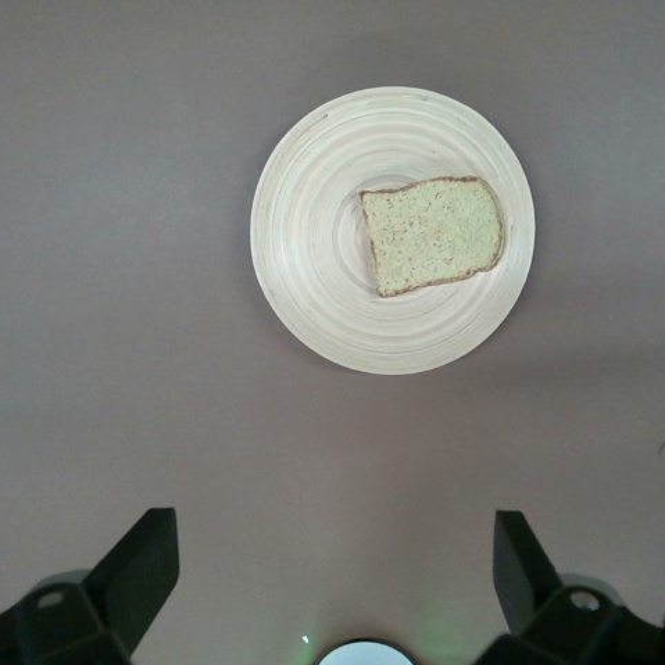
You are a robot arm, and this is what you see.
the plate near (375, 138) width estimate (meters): 0.300
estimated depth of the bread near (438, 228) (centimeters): 57.7
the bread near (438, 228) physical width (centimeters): 14.1
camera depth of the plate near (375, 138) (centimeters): 57.0
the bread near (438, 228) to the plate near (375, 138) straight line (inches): 4.6
